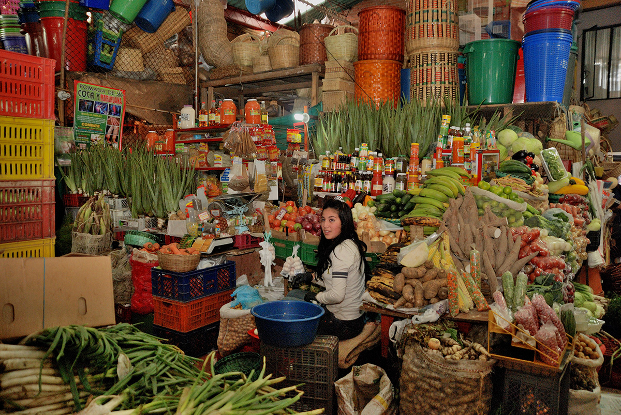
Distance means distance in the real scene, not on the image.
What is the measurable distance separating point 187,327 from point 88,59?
22.4 feet

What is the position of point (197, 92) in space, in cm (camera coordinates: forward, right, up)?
(877, -230, 234)

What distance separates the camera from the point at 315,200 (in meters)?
5.95

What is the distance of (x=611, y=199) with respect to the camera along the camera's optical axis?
6.34 metres

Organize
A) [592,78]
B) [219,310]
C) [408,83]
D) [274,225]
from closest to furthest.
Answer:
[219,310]
[274,225]
[408,83]
[592,78]

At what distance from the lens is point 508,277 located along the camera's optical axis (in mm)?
2787

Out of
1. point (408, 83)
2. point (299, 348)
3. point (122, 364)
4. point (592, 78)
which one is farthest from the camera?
point (592, 78)

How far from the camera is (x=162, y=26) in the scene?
9.26 m

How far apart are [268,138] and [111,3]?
4.56 m

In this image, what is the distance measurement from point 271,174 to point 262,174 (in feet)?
1.10

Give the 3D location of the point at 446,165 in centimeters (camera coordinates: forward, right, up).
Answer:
(509, 161, 49)

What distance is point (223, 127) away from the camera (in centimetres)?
598

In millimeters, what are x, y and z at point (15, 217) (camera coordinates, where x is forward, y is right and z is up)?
(3350, -2290, -76)

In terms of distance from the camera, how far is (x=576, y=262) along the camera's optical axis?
14.2 feet

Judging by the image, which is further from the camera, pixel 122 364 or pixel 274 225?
pixel 274 225

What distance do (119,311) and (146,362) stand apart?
3.59 m

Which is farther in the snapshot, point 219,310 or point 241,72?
point 241,72

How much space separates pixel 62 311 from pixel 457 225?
2.84 meters

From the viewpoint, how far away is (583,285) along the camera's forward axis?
4.27 m

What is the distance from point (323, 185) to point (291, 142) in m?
1.29

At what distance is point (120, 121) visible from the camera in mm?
7984

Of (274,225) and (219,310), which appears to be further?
(274,225)

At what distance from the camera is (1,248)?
3.20 metres
